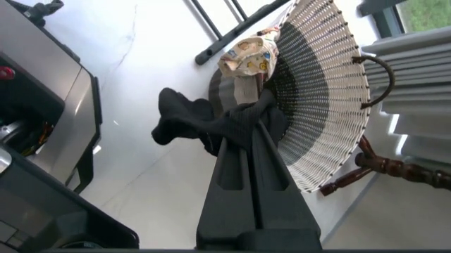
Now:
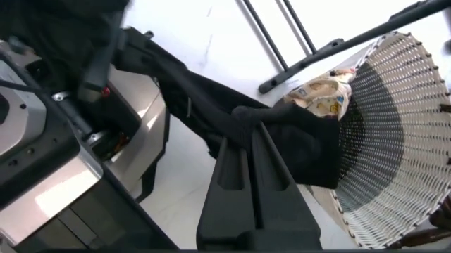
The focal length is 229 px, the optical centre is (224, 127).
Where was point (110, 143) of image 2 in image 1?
[33, 135]
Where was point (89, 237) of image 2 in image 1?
[9, 234]
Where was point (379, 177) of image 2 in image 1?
[312, 130]
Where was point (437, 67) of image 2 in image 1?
[346, 23]
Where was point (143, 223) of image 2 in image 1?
[76, 206]
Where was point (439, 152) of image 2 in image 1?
[354, 100]
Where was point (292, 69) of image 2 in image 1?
[226, 38]
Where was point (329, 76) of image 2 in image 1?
[256, 35]
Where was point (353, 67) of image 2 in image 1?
[277, 26]
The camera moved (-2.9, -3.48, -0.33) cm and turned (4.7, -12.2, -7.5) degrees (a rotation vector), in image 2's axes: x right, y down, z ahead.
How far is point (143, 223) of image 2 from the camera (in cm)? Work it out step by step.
Same point in image 1: (76, 206)
Lens distortion: small
Corrected for the turn = (76, 206) rotated by (-4.7, 12.2, 7.5) degrees = (126, 202)
Shift in y = 202 - 223 = -21 px
Pixels from centre = 202 - 127 = 75 px
Depth = (focal length · move down - pixels from centre · move ahead) / shift = (229 · (-3.48) - 75 · (-0.33)) / (-21) = (-796.92 - (-24.75)) / (-21) = -772.17 / (-21) = 36.8 cm
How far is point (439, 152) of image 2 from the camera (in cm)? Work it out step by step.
Same point in image 1: (354, 100)
Lens distortion: too large to triangulate
Depth ≈ 57.5 cm
